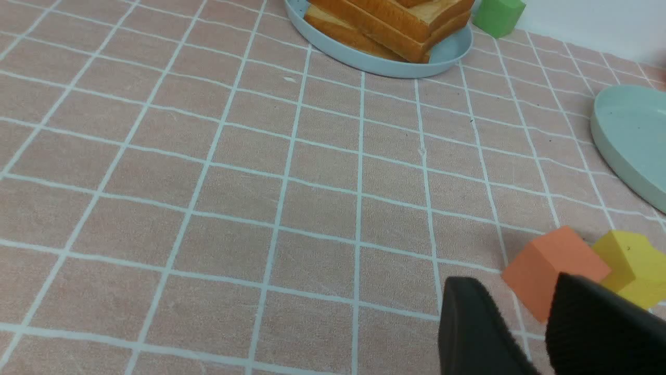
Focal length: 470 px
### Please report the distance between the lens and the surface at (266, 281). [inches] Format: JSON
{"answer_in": 10}

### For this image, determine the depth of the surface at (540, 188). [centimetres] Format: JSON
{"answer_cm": 36}

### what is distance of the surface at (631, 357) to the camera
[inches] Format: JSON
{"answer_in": 3}

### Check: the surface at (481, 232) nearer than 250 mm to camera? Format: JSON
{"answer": false}

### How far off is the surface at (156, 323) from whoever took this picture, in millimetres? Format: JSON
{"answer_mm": 218}

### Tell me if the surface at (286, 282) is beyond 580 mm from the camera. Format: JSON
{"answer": false}

